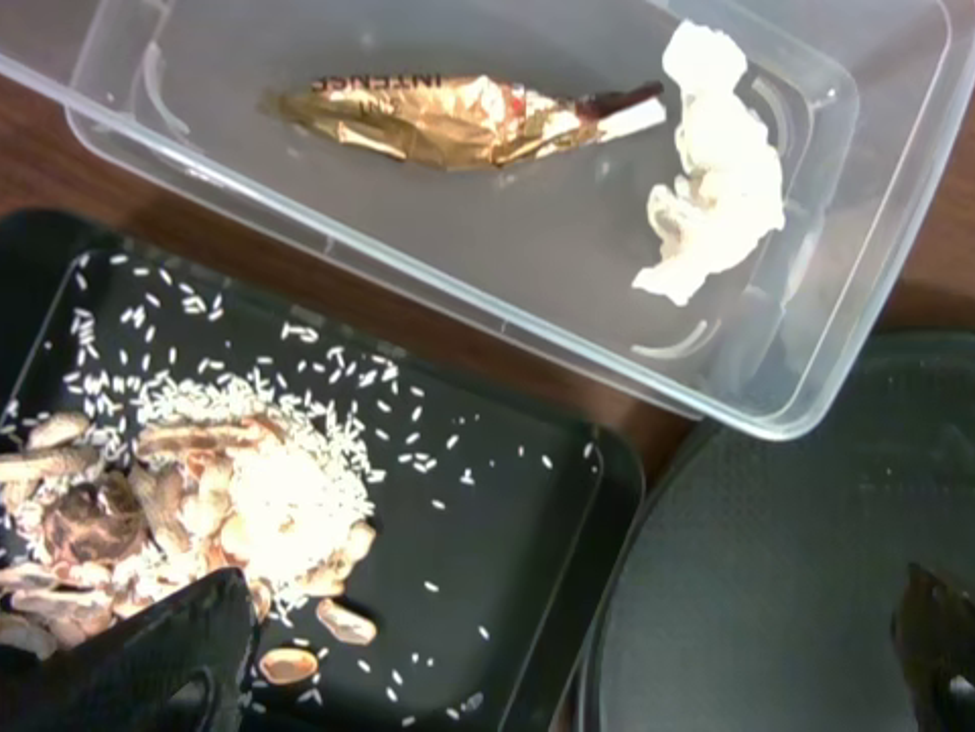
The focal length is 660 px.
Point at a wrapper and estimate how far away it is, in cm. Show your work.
Location: (439, 118)
Endpoints: (295, 123), (659, 123)
Span in the image = 659 − 295 = 364 px
Real span ≈ 15.8 cm
Distance = focal length × real span ÷ span in the image = 660 × 15.8 ÷ 364 = 28.6 cm
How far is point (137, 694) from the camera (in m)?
0.070
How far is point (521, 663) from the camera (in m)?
0.312
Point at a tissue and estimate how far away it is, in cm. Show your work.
Location: (711, 171)
Endpoints: (704, 280), (736, 44)
Span in the image = √((736 − 704)² + (280 − 44)²) = 238 px
Real span ≈ 9.6 cm
Distance = focal length × real span ÷ span in the image = 660 × 9.6 ÷ 238 = 26.6 cm
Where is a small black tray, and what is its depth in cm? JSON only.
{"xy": [541, 468], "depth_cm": 31.3}
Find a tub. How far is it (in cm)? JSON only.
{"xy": [864, 306], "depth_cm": 22.7}
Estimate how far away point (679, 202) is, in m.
0.289
